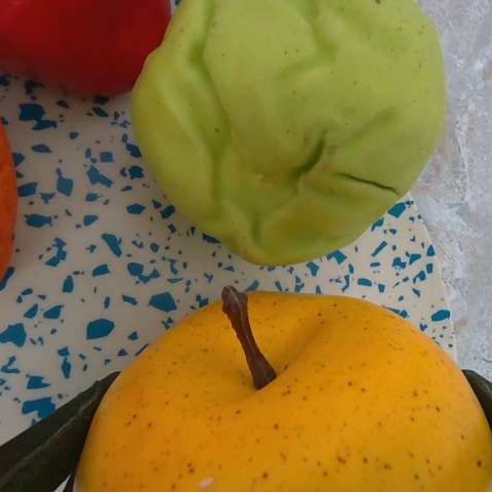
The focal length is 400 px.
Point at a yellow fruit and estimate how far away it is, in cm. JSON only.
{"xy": [290, 410], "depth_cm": 6.1}
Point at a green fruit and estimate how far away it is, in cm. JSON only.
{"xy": [290, 113], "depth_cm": 6.8}
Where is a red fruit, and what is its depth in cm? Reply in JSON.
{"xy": [54, 41], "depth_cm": 7.9}
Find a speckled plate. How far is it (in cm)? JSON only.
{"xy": [85, 277], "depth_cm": 10.4}
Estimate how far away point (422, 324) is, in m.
0.148
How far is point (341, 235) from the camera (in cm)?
9.1
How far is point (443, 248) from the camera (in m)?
0.169
